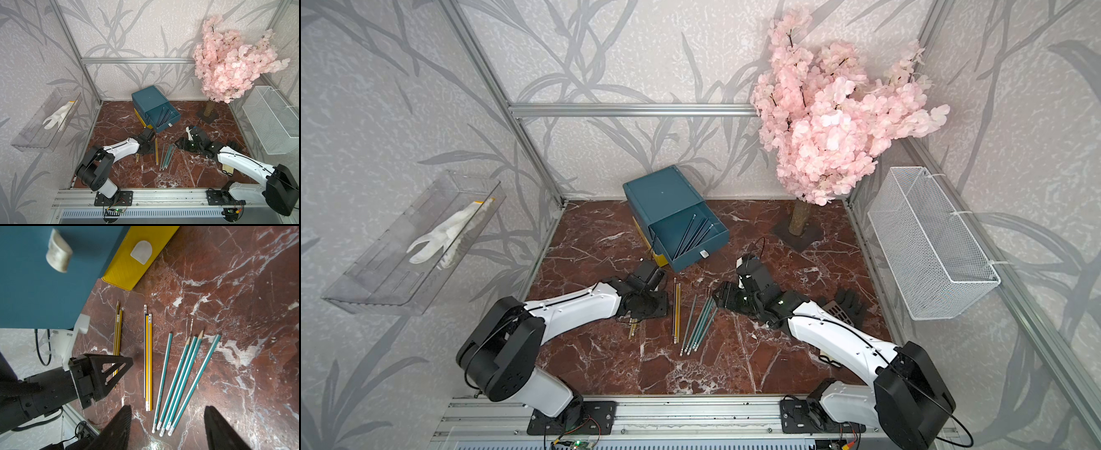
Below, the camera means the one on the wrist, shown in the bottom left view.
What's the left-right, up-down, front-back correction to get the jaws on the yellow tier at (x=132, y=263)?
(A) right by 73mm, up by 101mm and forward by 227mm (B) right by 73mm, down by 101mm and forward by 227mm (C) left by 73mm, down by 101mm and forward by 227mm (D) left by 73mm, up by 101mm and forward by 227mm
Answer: D
